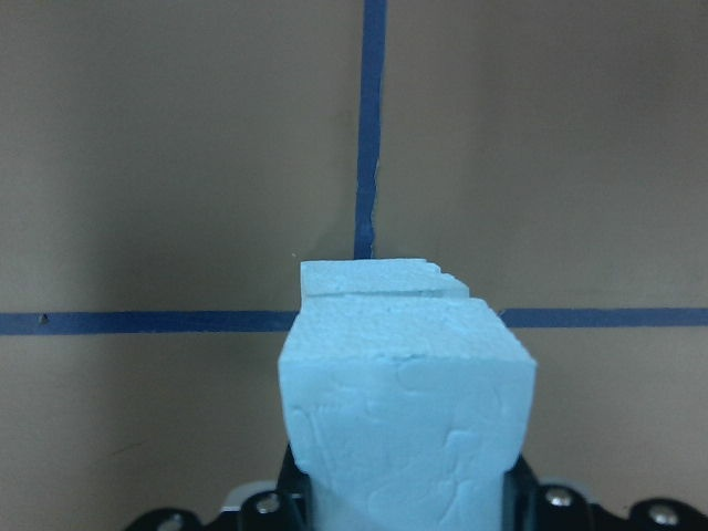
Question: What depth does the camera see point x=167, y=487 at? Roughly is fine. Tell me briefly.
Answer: Around 24 centimeters.

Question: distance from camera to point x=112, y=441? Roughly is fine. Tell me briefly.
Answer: The camera is 24 centimeters from point x=112, y=441.

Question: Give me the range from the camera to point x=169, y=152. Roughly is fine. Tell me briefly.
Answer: 22 centimeters or so.

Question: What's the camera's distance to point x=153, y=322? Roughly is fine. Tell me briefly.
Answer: About 23 centimeters from the camera.

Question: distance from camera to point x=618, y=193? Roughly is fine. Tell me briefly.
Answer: Roughly 25 centimeters.

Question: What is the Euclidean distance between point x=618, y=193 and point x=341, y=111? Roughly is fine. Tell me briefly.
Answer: 14 centimeters

